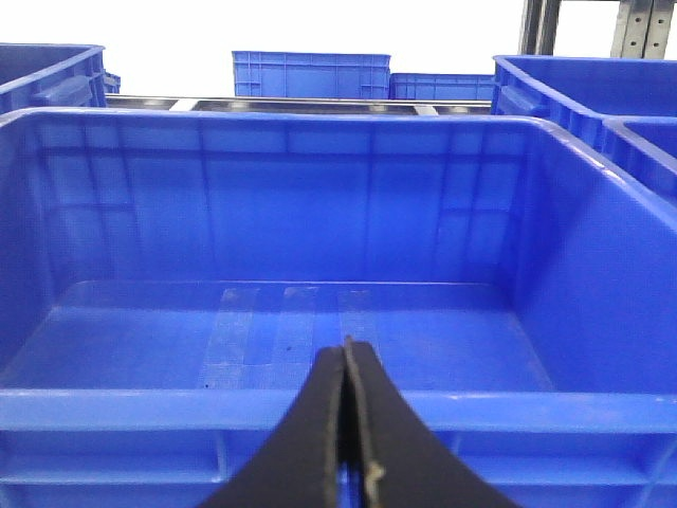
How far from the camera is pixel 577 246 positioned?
0.354 m

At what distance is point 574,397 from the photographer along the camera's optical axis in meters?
0.163

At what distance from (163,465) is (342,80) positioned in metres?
1.383

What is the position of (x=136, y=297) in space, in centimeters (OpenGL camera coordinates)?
(-17.5, -4.9, -46.2)

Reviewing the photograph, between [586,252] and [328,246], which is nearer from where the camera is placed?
[586,252]

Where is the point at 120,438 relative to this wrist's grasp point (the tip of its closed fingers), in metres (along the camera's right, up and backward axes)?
(-0.069, -0.028, -0.044)

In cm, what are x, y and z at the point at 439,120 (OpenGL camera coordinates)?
(8.4, 9.9, -42.2)

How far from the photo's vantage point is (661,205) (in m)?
0.281

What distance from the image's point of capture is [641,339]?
28.2 cm

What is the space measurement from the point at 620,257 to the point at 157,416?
26.7 centimetres

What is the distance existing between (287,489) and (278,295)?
409mm

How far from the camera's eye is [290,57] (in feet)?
4.610

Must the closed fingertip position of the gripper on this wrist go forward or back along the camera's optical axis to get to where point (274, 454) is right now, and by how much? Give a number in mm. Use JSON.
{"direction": "back", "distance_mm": 43}

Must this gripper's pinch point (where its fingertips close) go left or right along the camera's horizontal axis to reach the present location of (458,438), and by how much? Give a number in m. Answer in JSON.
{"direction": "right", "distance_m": 0.035}

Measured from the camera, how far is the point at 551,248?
15.33 inches

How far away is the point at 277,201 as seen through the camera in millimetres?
447

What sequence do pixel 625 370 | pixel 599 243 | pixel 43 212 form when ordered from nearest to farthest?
pixel 625 370
pixel 599 243
pixel 43 212

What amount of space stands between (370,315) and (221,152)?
18.6 cm

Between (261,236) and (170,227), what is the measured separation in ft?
0.260

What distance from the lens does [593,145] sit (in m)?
0.450

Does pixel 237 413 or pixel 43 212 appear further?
pixel 43 212

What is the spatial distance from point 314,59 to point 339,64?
6.8cm

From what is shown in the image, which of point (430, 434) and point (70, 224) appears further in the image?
point (70, 224)

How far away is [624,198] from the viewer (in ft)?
0.991

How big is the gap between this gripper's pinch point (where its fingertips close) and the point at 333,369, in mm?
19

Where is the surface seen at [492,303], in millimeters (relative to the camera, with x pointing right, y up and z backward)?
(141, -55, -469)

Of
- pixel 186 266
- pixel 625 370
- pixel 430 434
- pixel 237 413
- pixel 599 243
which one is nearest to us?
pixel 430 434
